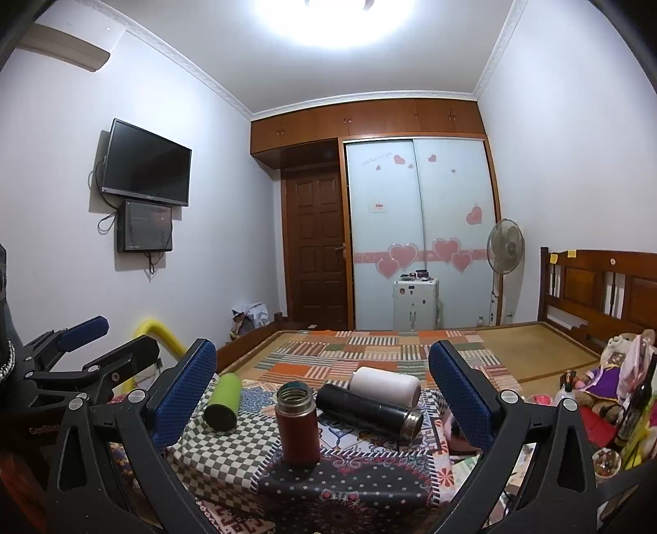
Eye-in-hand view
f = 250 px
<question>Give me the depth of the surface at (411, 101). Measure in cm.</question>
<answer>208.5 cm</answer>
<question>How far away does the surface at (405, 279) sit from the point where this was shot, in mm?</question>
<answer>2023 mm</answer>
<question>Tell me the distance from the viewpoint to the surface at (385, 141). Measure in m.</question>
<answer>2.241 m</answer>
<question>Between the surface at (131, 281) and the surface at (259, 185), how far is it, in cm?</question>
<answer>197.5 cm</answer>
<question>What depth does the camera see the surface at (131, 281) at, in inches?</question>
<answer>46.1 in</answer>
